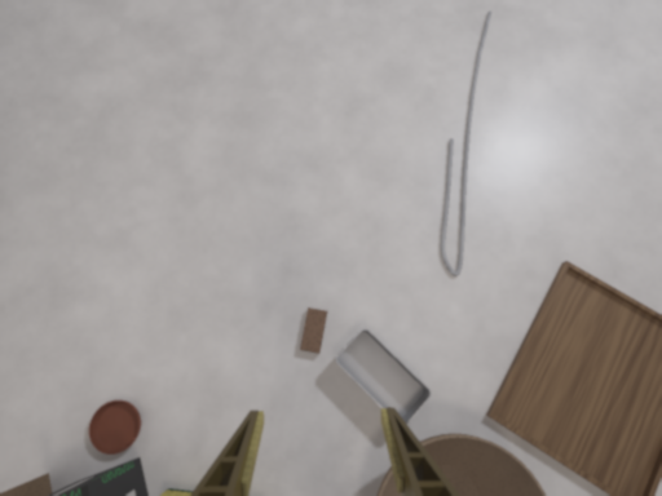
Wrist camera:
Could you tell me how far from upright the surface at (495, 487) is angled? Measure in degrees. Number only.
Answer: 41
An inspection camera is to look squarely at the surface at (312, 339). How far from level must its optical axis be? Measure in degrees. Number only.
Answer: 90
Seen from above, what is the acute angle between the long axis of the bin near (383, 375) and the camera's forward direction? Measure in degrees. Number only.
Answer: 47
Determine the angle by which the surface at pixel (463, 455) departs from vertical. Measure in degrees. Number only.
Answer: 41
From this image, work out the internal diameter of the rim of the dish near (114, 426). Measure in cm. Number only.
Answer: 5.3
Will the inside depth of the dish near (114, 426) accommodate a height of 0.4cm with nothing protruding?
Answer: Yes
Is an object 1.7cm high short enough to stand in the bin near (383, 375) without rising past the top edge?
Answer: Yes
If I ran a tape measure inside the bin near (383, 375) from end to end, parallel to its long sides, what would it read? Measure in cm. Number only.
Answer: 10.1
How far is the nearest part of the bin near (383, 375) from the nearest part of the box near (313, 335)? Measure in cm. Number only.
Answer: 1.9
